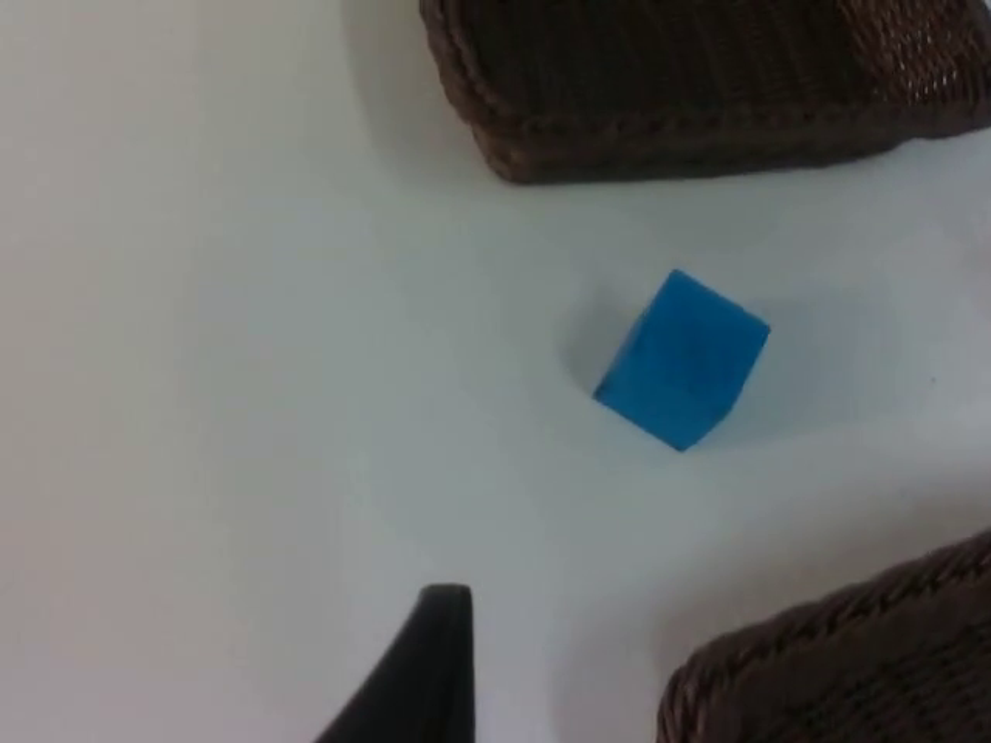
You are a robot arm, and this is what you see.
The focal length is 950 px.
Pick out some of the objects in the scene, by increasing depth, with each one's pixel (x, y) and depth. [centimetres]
blue cube: [688, 359]; 39.9 cm
brown wicker basket: [903, 655]; 40.3 cm
brown wicker basket: [547, 89]; 48.6 cm

